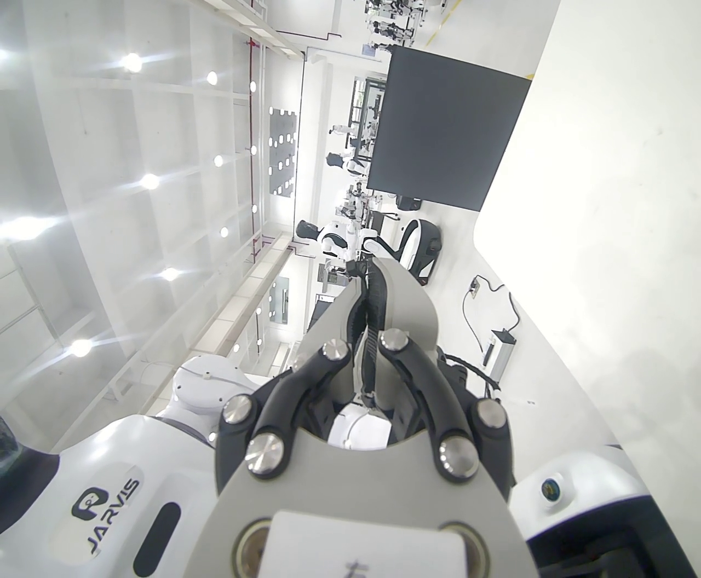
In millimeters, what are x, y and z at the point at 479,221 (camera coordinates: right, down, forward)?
(250, -116, 552)

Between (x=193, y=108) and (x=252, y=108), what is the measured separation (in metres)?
1.889

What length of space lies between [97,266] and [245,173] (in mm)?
3914

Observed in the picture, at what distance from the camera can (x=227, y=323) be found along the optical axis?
228.60 inches

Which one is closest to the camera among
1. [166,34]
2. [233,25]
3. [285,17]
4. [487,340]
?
[487,340]

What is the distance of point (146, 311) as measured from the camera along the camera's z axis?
434.9 centimetres

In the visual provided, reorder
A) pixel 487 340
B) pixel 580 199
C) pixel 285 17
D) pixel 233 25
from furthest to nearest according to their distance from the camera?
pixel 285 17, pixel 233 25, pixel 487 340, pixel 580 199

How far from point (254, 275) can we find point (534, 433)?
648.6 cm

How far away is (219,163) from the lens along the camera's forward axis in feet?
17.859

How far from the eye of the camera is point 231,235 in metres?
6.301

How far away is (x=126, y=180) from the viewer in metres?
3.668

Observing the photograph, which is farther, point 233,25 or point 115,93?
point 233,25

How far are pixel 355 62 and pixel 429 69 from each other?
18.410 ft

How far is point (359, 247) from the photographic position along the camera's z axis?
3275 mm

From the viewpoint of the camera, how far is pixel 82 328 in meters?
3.360

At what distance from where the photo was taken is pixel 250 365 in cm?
649.4

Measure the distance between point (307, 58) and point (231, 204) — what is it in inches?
146.07

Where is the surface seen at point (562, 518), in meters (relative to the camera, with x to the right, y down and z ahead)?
(0.445, 0.540, 0.541)

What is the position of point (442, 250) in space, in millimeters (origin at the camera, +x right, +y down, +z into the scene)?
(873, -272, 2789)

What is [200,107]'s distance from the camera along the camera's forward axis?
4.698 m

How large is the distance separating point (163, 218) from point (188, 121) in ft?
6.005

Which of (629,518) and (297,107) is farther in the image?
(297,107)
